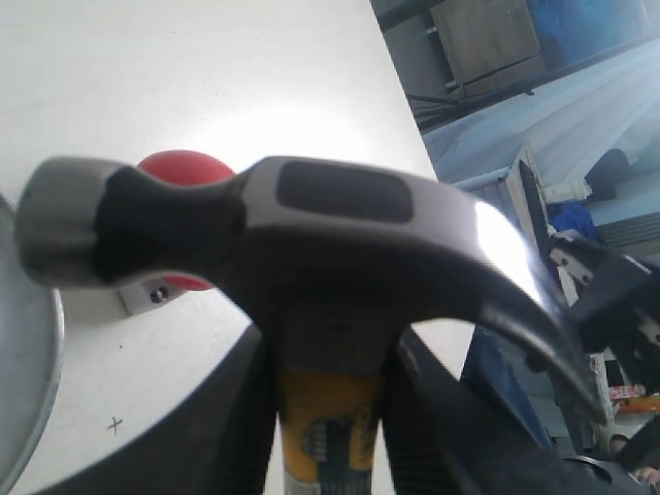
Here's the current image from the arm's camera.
Question: What is the Euclidean distance between the point at (131, 319) and the point at (450, 19)? [cm] Just the number.
Answer: 370.3

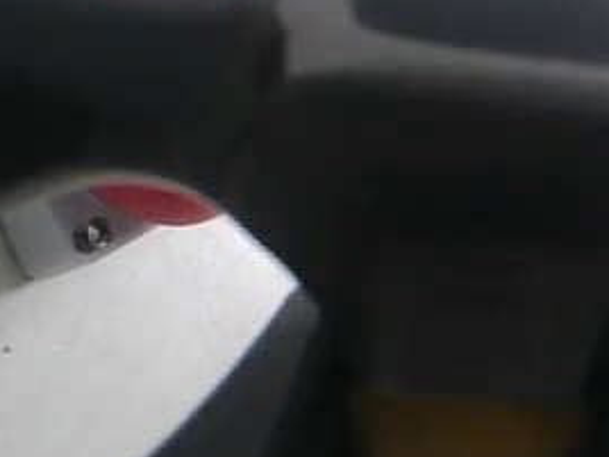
Question: What is the Euclidean distance between the point at (148, 17) and the point at (351, 48)? [cm] Just the number.
Answer: 1.8

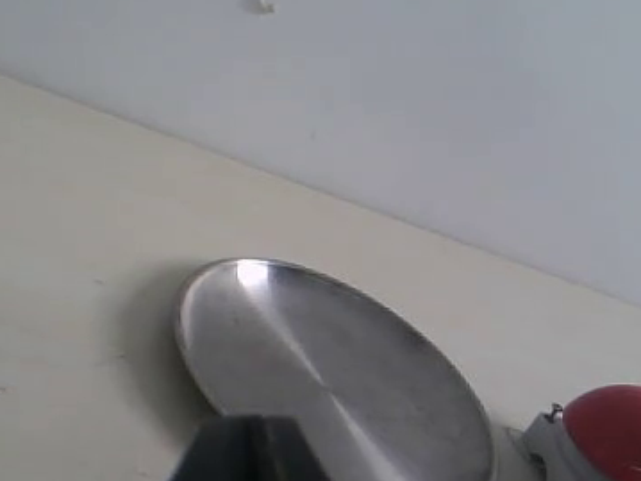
Question: What is the Euclidean distance between the point at (74, 11) and the point at (563, 104)? [cm] Just the number.
Answer: 39.3

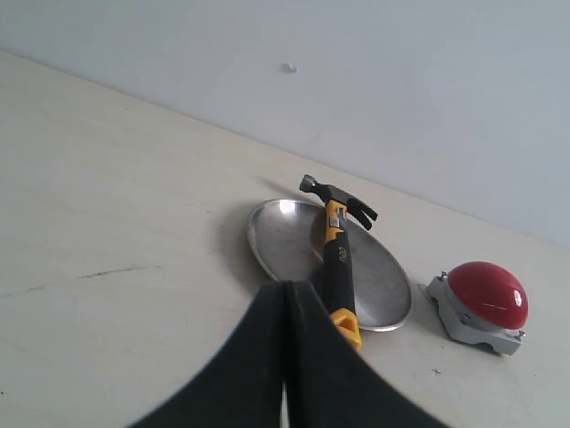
Question: What is the Euclidean distance between the point at (268, 257) and the point at (490, 332)? [cm] Just the number.
Answer: 24.7

